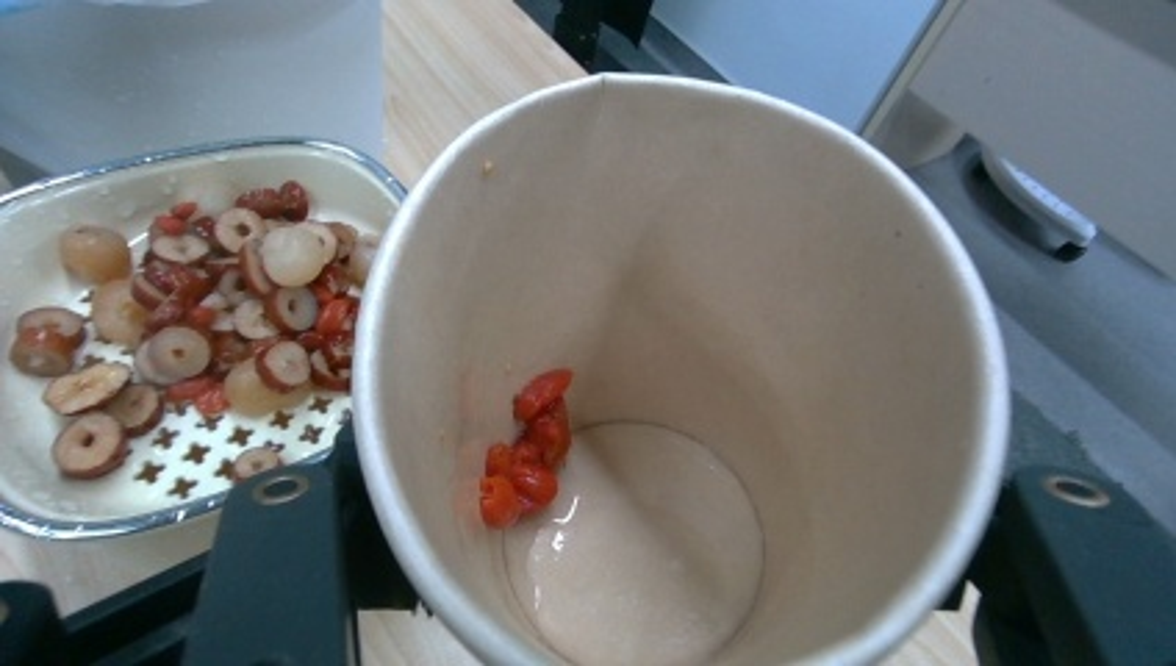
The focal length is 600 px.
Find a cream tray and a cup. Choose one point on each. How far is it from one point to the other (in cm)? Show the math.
Cream tray: at (84, 195), depth ≈ 20.8 cm
Cup: at (775, 278), depth ≈ 11.8 cm
Gap in the image plane ≈ 21.5 cm
Depth gap = 20.8 - 11.8 = 9.0 cm
Distance = sqrt(gap in the image plane^2 + depth gap^2) = sqrt(21.5^2 + 9.0^2) = 23.3 cm
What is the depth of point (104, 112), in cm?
23.7
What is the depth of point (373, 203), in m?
0.240
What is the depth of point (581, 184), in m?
0.110
